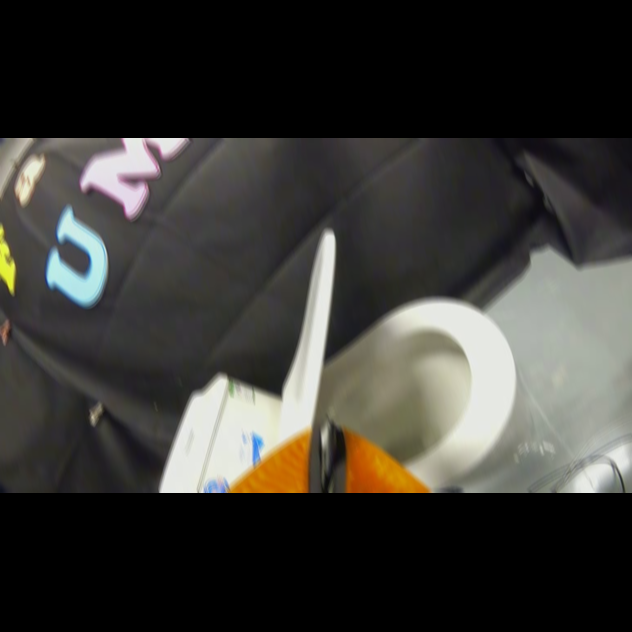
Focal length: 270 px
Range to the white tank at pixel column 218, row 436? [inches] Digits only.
17.2
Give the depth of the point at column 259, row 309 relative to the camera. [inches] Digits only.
29.9
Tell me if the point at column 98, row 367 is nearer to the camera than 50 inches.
yes
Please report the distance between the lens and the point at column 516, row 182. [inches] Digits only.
22.7
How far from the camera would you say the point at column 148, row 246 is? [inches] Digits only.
25.1
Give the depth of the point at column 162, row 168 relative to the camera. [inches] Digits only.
20.7
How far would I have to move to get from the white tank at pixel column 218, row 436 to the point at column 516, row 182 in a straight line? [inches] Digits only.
44.7
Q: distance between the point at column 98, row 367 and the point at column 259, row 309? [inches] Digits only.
31.0
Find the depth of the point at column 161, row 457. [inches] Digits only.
37.4
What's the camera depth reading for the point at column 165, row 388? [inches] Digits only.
35.4
